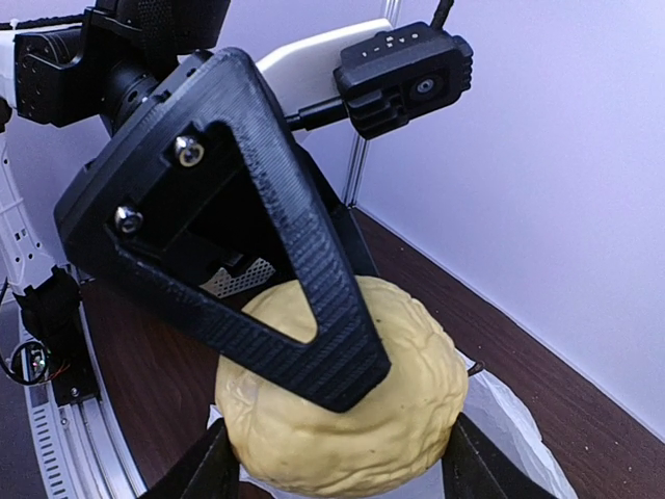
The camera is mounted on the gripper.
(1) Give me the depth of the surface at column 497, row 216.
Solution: Approximately 68.1 cm.
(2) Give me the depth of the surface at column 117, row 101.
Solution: Approximately 12.9 cm.
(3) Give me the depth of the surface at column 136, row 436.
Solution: Approximately 34.9 cm.
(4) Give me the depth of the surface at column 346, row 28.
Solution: Approximately 11.5 cm.
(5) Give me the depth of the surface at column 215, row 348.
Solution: Approximately 7.2 cm.
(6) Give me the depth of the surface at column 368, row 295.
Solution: Approximately 9.3 cm.
